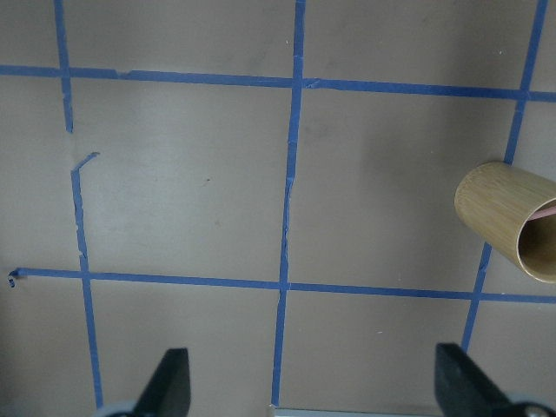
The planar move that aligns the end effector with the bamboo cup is 7.5 inches to the right and 1.8 inches up.
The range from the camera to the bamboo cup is 14.8 inches.
